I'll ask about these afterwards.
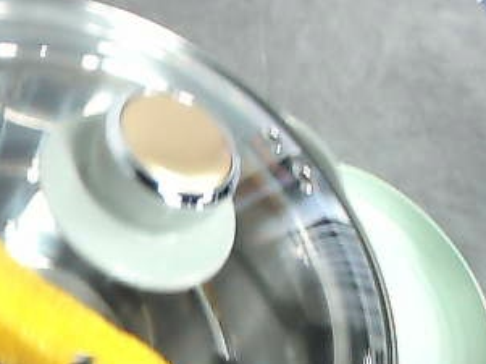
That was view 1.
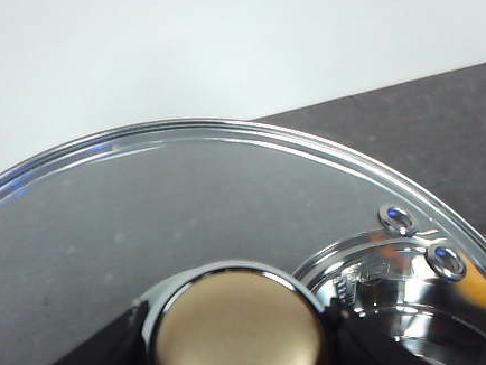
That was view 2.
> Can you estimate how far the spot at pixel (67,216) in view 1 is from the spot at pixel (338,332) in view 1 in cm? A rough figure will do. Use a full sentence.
distance from the spot at pixel (338,332) in view 1 to the spot at pixel (67,216) in view 1 is roughly 13 cm
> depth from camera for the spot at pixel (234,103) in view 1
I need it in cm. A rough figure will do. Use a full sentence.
The spot at pixel (234,103) in view 1 has a depth from the camera of 34 cm.
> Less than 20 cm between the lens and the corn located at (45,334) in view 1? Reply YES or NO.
NO
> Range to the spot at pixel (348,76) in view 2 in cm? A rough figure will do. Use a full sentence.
The distance between the lens and the spot at pixel (348,76) in view 2 is 85 cm.
